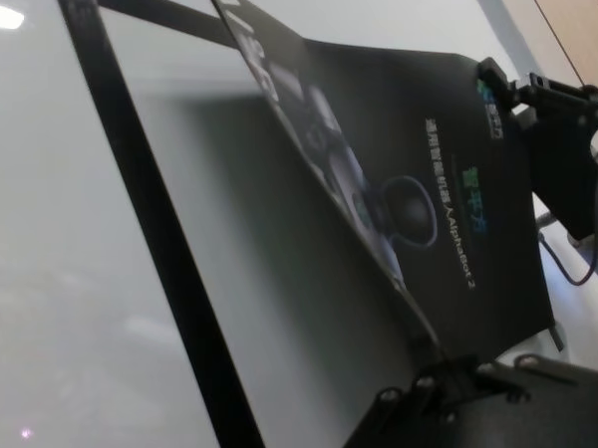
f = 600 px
Question: What distance separates point <180, 146> from the camera (metres)? Roughly is fine. Return JSON.
Answer: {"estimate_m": 0.20}

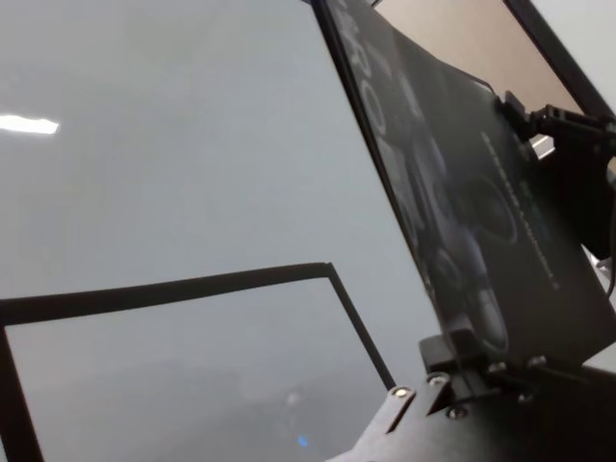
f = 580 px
Question: What distance separates point <310, 301> from the camera (metres)? Roughly is fine. Return JSON.
Answer: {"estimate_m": 0.48}

